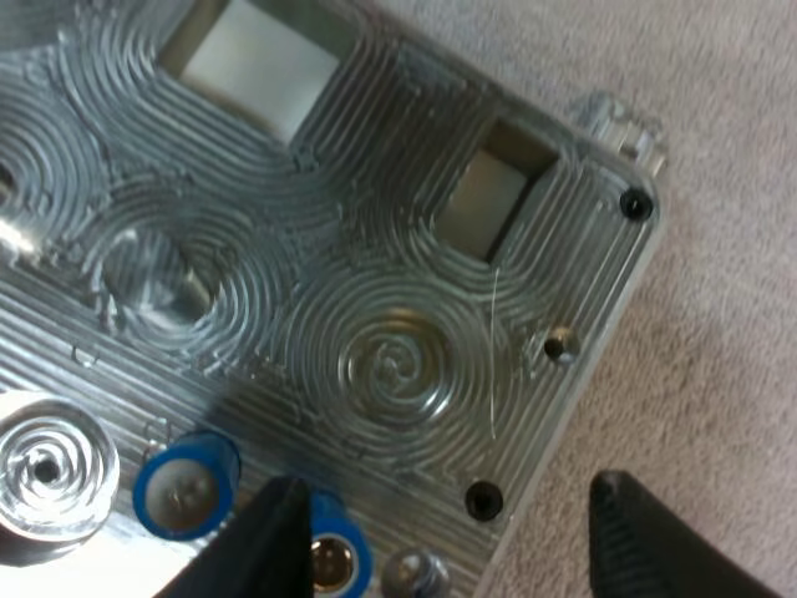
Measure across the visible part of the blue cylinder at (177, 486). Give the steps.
Physical span ≈ 1.9 cm
Edges: (135, 486), (237, 486)
Span in pixels = 237 − 135 = 102 px
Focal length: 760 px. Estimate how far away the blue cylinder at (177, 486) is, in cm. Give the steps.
Distance = focal length × physical span / span in pixels = 760 × 1.9 / 102 = 14.2 cm
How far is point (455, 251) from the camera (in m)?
0.209
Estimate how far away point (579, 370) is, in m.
0.213
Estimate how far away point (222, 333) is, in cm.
19.3
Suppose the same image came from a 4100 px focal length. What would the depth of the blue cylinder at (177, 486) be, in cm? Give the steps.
Distance = focal length × physical span / span in pixels = 4100 × 1.9 / 102 = 76.4 cm
